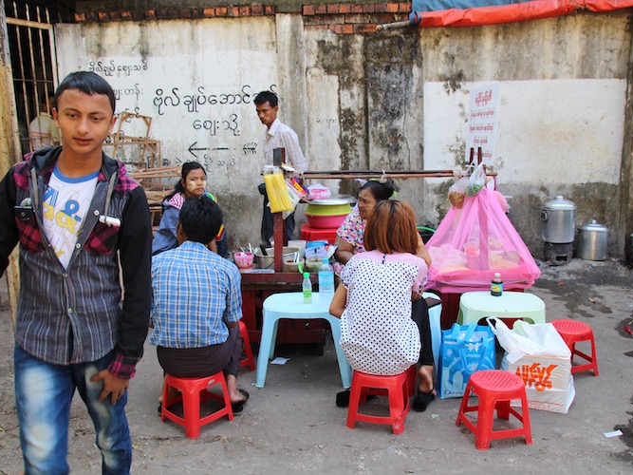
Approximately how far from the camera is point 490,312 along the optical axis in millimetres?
3792

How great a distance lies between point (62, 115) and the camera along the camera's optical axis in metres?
1.85

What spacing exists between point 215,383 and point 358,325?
0.92 metres

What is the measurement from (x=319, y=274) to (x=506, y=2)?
458cm

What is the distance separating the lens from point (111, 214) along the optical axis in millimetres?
1918

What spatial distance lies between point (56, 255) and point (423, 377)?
241 cm

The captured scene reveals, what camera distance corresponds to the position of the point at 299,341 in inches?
168

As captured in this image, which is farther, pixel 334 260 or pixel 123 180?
pixel 334 260

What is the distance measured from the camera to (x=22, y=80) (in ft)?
21.5

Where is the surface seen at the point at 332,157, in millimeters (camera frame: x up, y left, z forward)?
(986, -199, 6964)

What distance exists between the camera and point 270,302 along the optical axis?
386 cm

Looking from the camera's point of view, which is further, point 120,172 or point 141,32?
point 141,32

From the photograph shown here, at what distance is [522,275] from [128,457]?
120 inches

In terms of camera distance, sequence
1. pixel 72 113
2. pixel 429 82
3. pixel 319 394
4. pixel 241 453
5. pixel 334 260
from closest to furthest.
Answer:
pixel 72 113 → pixel 241 453 → pixel 319 394 → pixel 334 260 → pixel 429 82

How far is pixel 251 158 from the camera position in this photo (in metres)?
7.05

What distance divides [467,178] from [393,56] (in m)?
2.95

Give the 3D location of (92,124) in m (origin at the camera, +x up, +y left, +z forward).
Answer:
(0.37, 0.74, 1.86)

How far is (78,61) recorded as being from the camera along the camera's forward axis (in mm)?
7011

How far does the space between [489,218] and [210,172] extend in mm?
3987

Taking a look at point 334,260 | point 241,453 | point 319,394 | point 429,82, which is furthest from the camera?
point 429,82

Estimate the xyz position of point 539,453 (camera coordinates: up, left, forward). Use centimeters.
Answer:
(-115, -118, 300)

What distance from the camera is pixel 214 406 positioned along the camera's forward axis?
11.9ft
